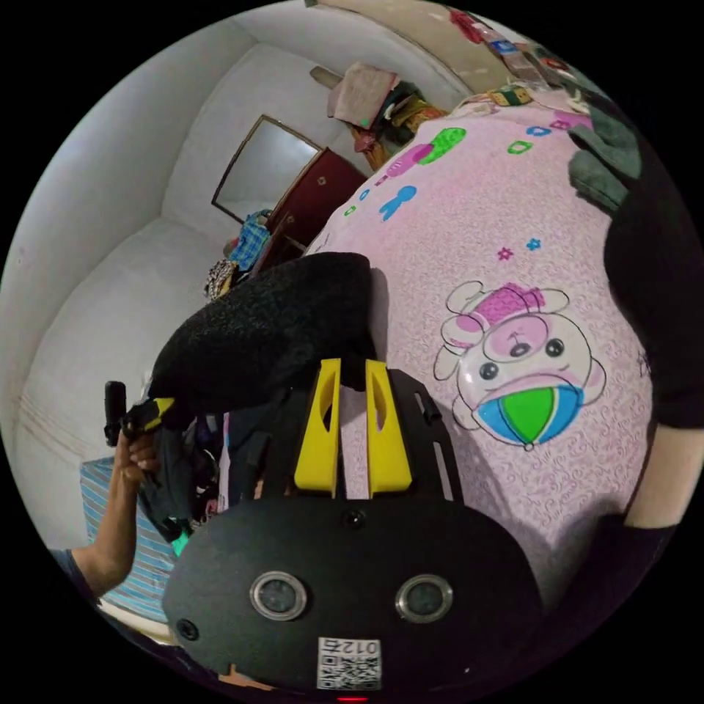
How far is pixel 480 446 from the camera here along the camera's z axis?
12.7 cm

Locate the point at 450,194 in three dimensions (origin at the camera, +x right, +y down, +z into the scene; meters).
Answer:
(0.142, -0.241, 0.225)

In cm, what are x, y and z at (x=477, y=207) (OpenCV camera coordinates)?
(15.2, -18.8, 18.6)

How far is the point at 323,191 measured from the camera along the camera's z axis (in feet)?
6.63

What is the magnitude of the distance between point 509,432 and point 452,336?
3.66 inches

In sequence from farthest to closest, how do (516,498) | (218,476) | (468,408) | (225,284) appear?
(225,284)
(218,476)
(468,408)
(516,498)

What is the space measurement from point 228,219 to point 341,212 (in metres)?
3.13

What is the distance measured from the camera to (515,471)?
103 mm

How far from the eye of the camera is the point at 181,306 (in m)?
2.05

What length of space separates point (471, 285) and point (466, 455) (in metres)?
0.15

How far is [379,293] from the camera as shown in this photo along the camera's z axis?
0.892 feet

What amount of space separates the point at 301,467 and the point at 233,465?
0.67 metres

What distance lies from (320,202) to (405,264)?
104.72 inches

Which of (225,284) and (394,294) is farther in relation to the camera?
(225,284)

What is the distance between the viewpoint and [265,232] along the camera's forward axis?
2.27m

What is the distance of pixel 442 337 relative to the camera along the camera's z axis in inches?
7.10

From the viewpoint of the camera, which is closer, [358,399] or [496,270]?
[496,270]

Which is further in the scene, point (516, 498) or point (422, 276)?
point (422, 276)

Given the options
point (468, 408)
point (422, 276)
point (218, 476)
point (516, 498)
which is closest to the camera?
point (516, 498)

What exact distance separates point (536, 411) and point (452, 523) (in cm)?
11.8

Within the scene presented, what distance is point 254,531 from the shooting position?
0.04 m

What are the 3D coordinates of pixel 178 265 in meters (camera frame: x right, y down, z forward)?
(-2.423, -1.321, 2.100)

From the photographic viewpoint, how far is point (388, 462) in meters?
0.07
